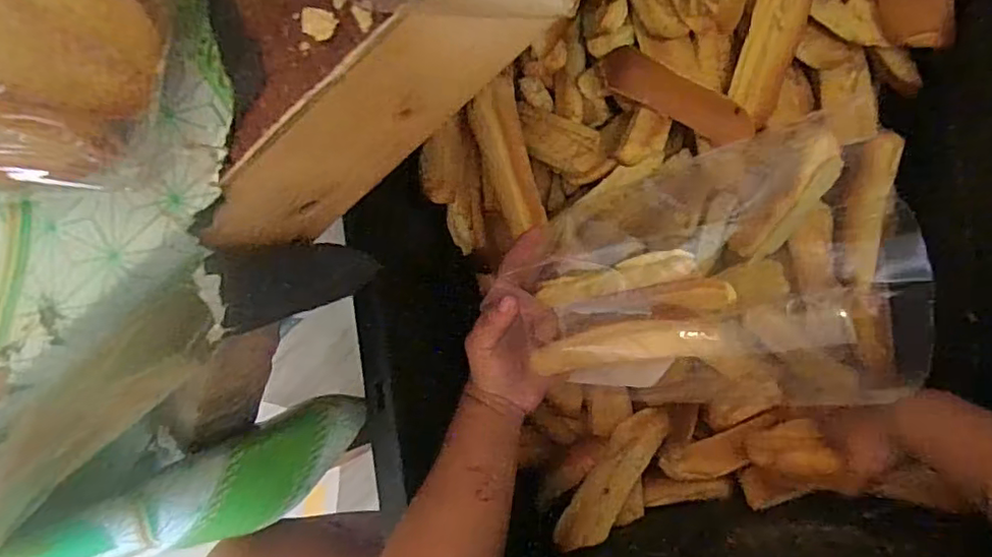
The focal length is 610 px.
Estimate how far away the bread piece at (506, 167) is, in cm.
52.7
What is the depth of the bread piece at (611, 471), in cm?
54.4
